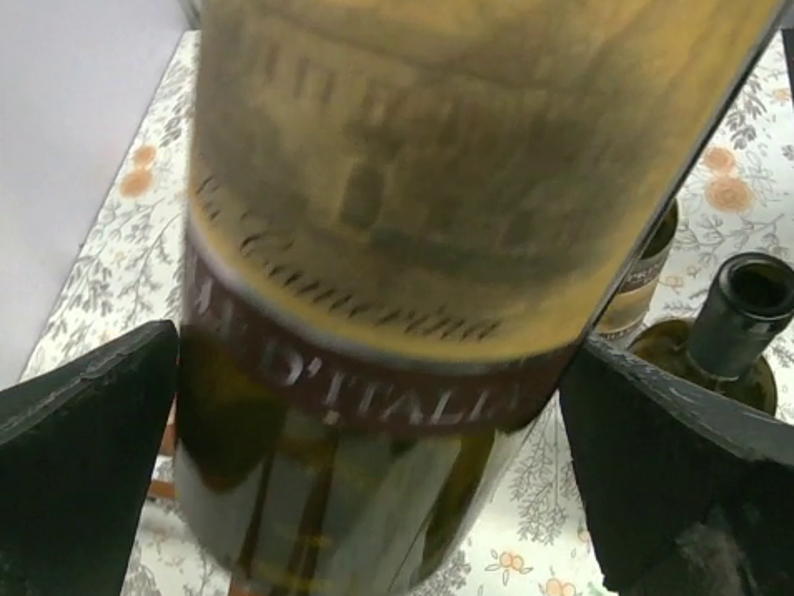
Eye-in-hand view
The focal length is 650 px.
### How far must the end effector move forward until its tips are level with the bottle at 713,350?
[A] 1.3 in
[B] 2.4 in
B

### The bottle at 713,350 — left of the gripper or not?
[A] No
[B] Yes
A

